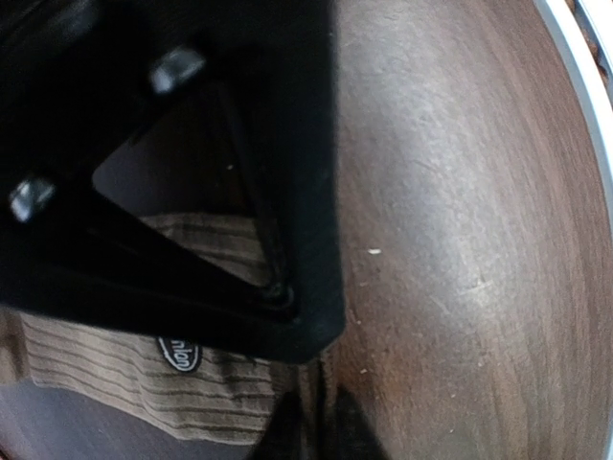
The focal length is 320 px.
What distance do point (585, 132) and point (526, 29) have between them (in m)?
0.039

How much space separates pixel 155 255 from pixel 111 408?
10.7 centimetres

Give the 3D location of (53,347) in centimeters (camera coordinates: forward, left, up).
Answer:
(10.6, 11.7, -4.8)

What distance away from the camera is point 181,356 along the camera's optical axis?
95 millimetres

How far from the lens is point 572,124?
0.077 meters

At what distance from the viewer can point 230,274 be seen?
0.068 meters

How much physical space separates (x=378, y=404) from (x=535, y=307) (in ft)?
0.198

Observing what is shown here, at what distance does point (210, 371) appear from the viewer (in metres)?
0.095

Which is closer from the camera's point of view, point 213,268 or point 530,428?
point 213,268

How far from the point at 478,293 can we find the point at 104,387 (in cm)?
14.4

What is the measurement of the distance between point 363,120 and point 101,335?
0.119 metres

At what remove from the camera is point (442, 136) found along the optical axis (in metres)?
0.083

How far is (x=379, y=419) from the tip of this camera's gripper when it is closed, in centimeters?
2.2

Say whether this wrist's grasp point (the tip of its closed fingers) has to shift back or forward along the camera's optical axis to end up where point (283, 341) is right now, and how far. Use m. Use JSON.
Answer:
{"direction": "back", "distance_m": 0.030}

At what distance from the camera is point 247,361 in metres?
0.094

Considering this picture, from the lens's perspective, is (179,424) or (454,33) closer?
(454,33)

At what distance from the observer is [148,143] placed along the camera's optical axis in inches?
3.65

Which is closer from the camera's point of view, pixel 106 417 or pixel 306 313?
pixel 306 313

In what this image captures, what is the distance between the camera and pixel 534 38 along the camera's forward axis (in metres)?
0.075

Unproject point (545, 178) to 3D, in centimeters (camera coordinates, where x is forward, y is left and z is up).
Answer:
(8.1, -7.1, 1.9)

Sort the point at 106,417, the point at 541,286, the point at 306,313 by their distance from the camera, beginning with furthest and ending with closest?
1. the point at 106,417
2. the point at 541,286
3. the point at 306,313

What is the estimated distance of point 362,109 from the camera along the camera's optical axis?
85mm

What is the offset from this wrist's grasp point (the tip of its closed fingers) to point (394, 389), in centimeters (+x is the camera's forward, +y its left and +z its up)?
(0.1, -2.4, 0.5)

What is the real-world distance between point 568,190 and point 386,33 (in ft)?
0.245

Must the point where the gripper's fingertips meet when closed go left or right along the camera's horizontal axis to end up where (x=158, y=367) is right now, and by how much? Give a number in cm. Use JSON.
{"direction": "left", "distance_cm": 5.5}

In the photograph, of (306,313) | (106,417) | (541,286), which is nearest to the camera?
(306,313)

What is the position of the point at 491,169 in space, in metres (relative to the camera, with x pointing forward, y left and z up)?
(0.082, -0.051, 0.020)
